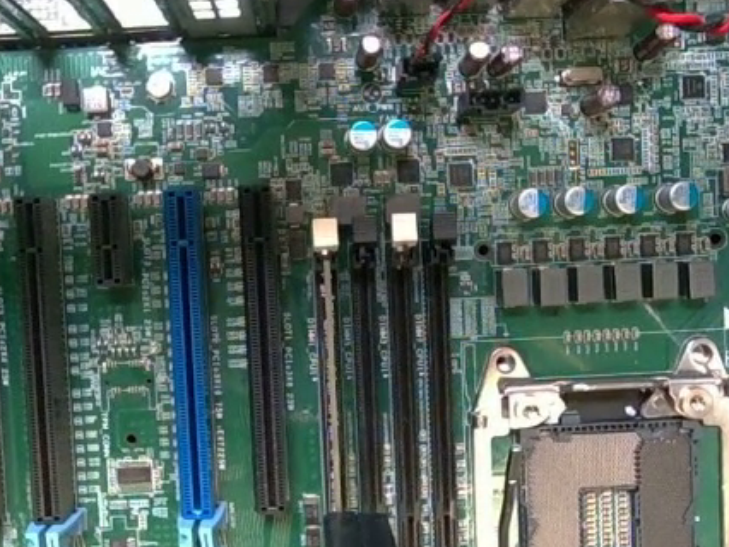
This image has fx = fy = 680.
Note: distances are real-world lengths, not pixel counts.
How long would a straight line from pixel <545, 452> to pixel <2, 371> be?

about 15.5 centimetres

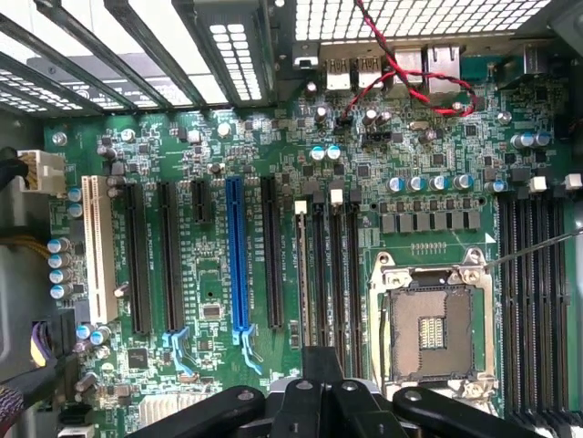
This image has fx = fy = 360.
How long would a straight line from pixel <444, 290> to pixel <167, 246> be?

about 17.1 centimetres

